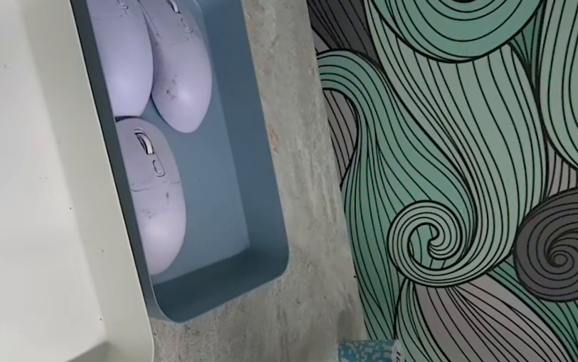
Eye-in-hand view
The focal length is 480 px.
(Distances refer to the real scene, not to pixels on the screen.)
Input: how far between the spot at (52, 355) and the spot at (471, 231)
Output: ~562 mm
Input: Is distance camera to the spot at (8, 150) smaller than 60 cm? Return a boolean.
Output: true
